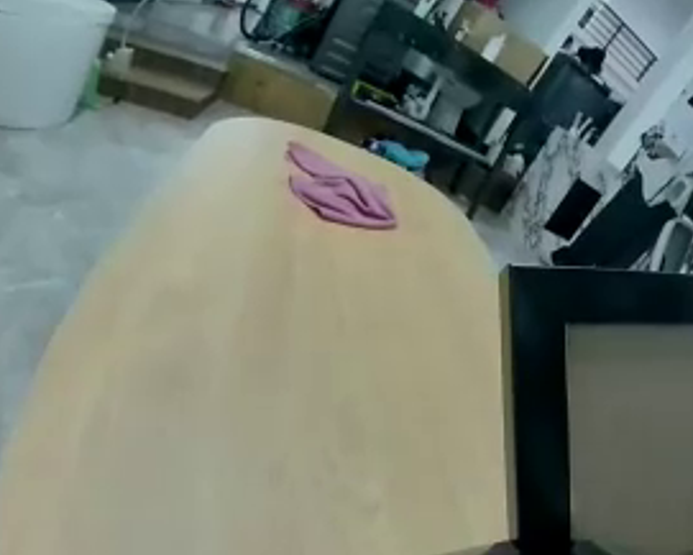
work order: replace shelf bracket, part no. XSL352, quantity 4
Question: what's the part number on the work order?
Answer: XSL352

Question: Could you check which is nearer to the camera, the point at (418, 106) or the pink cloth located at (341, 187)?
Answer: It looks like the pink cloth located at (341, 187) is nearer.

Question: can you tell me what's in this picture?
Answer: a light wooden table with a crumpled pink cloth near its far end, a black-framed object at the right, and a cluttered room with shelves and boxes behind it.

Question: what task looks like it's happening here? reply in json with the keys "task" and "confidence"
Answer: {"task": "wiping or handling a cloth on a table", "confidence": "low"}

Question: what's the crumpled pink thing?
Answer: a piece of cloth

